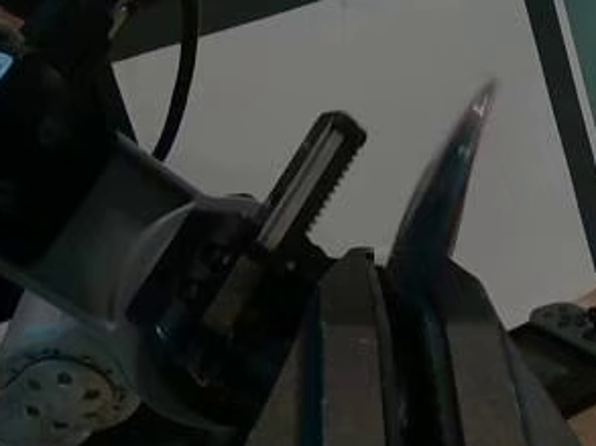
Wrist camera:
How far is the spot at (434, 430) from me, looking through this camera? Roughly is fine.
3 inches.
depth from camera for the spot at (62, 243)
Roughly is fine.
8 inches.
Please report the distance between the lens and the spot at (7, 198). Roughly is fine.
8 inches.
